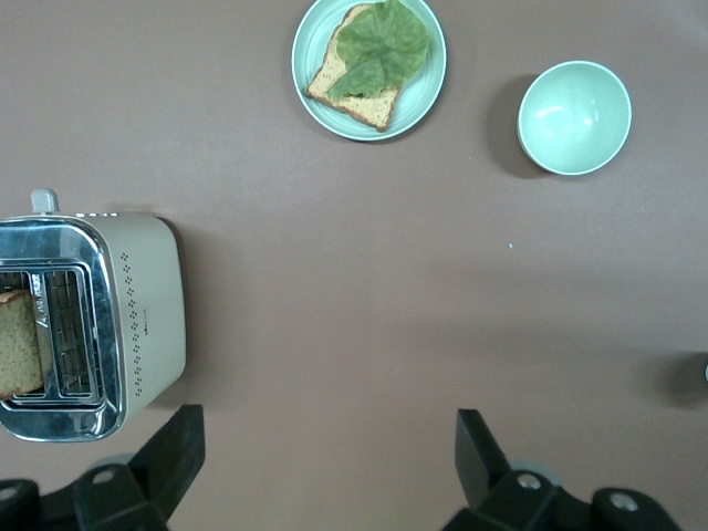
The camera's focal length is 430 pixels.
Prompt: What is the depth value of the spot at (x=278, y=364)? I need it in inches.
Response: roughly 25.0 inches

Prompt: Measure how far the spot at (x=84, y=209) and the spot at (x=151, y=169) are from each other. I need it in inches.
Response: roughly 4.6 inches

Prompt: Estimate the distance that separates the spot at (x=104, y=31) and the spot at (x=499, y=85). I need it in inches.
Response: roughly 21.1 inches

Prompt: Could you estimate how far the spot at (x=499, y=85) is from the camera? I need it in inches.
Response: roughly 22.2 inches

